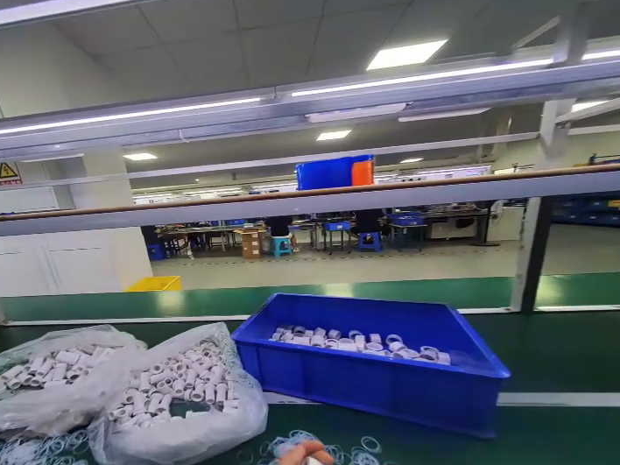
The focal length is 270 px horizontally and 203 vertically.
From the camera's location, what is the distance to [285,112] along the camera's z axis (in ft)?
2.075

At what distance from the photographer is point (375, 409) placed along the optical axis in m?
0.556

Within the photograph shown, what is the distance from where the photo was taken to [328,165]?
580 mm

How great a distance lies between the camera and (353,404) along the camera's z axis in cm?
55.9

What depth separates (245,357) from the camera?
57.4cm

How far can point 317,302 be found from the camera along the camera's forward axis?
3.110ft

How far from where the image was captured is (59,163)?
1.707 m

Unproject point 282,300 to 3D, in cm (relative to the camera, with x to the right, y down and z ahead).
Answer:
(-8.9, 29.6, 88.0)

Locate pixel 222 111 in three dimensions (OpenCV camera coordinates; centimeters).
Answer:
(-19.2, -34.4, 60.2)

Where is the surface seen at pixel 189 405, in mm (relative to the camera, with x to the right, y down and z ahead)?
(-250, 495, 495)

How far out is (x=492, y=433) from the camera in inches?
21.14

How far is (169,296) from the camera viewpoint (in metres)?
5.778
